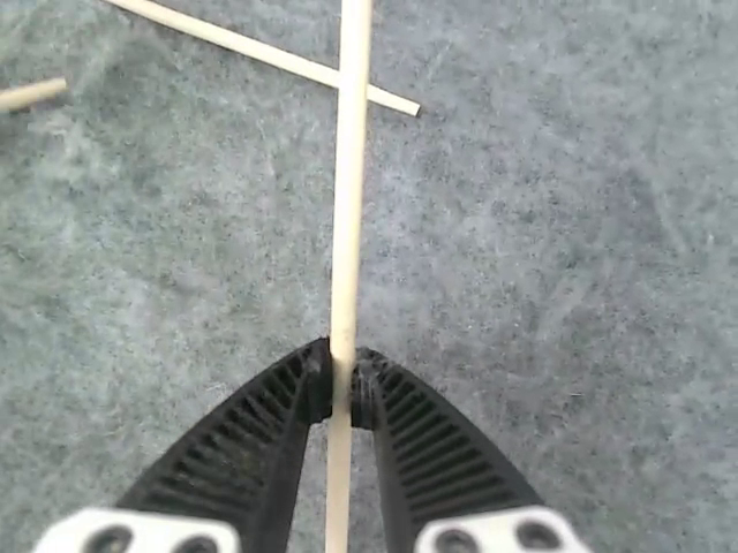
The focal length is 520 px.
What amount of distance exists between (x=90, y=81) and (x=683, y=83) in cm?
21.3

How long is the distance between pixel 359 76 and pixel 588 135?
0.108m

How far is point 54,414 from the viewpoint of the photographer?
0.148 m

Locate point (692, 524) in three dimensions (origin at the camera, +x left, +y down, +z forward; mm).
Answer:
(-91, 72, 152)

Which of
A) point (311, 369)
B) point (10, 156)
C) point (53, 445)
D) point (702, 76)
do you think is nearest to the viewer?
point (311, 369)

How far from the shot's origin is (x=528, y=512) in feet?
0.258

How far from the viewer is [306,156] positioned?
6.92 inches

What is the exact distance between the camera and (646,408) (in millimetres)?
160

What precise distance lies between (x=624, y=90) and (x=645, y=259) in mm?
66

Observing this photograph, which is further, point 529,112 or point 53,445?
point 529,112

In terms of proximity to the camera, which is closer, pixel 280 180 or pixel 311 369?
pixel 311 369

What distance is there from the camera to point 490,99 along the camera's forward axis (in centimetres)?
18.7

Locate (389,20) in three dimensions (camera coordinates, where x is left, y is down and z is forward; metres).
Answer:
(-0.003, -0.096, 0.194)

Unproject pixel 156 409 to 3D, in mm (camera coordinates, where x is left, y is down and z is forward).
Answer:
(65, 38, 150)

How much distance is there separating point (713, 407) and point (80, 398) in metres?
0.190

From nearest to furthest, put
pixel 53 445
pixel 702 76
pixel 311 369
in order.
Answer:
pixel 311 369
pixel 53 445
pixel 702 76

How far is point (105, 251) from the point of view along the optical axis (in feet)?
0.531

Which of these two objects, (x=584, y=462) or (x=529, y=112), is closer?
(x=584, y=462)

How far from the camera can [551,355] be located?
16.3 centimetres

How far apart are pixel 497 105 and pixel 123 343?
0.147m

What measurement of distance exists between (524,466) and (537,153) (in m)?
0.104

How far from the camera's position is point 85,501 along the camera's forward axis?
14.3 cm

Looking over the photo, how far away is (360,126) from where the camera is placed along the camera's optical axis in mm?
116
